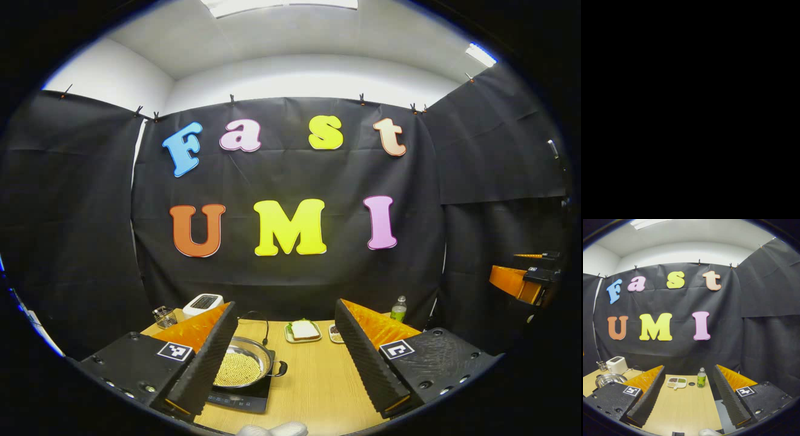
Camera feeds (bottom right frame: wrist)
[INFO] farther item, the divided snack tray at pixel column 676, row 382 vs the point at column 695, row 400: divided snack tray at pixel column 676, row 382
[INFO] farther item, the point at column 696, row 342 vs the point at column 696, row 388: point at column 696, row 342
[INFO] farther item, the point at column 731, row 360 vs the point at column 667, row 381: point at column 731, row 360
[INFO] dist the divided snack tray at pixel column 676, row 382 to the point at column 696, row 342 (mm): 466
